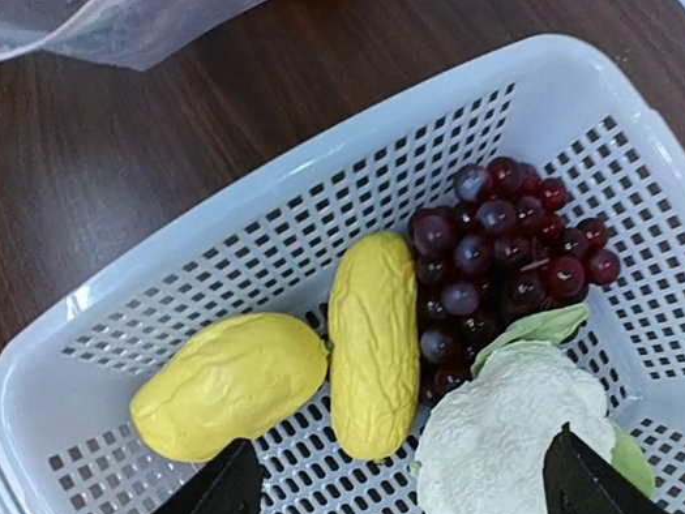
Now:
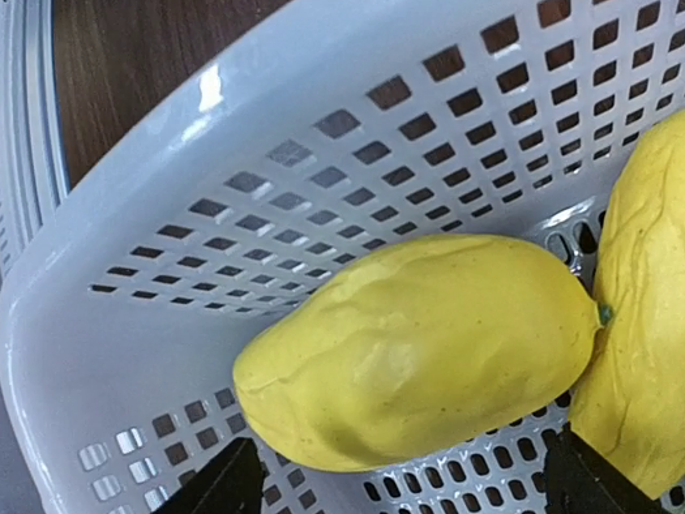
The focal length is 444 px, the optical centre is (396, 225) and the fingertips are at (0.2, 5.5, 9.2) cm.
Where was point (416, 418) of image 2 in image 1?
[238, 404]
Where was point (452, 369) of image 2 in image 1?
[251, 376]
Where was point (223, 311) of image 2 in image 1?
[122, 370]
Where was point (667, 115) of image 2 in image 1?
[358, 239]
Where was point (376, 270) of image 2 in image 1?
[208, 335]
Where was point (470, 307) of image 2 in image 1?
[256, 346]
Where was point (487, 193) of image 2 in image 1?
[262, 291]
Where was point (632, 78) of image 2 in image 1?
[327, 227]
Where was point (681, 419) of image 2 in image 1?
[380, 394]
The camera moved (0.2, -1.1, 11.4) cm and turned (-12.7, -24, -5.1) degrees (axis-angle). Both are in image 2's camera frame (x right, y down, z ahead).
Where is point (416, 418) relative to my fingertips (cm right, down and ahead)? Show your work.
Same point in image 1: (238, 404)
Lens distortion: too large to triangulate
Estimated depth ~ 9.7 cm
Right of the camera ~ 0.5 cm
Down from the camera ~ 4.5 cm
Offset = (right, down, depth) - fingertips = (0.5, 4.5, 9.7) - (0.2, 5.5, 9.2) = (0.3, -1.0, 0.5) cm
Between the fingers? maybe
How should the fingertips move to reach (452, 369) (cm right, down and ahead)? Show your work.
Same point in image 1: (251, 376)
Lens distortion: large, but it mostly cancels out here
Corrected for the turn = (251, 376) rotated by (12.7, 24, 5.1) degrees = (437, 263)
Shift in y = 263 - 369 = -106 px
Pixels from centre = 263 - 225 = 38 px
Depth = (focal length * move down - pixels from centre * move ahead) / shift = (444 * (-1.1) - 38 * 11.4) / (-106) = (-488.4 - 433.2) / (-106) = -921.6 / (-106) = 8.7 cm
Right of the camera = (x - centre x) * depth / focal length = (452 - 396) * 8.7 / 444 = 1.1 cm
Down from the camera = (y - centre y) * depth / focal length = (369 - 225) * 8.7 / 444 = 2.8 cm
Offset = (right, down, depth) - fingertips = (1.1, 2.8, 8.7) - (0.2, 5.5, 9.2) = (0.9, -2.7, -0.5) cm
Between the fingers? no
